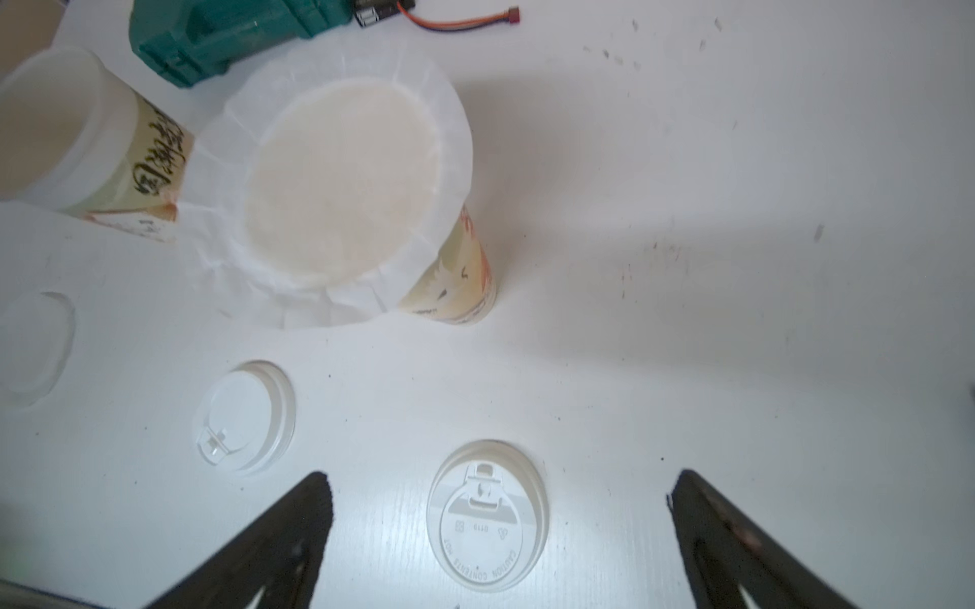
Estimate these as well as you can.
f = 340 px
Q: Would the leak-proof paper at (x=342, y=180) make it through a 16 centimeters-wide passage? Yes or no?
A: yes
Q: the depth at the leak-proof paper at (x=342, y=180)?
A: 13.8 centimeters
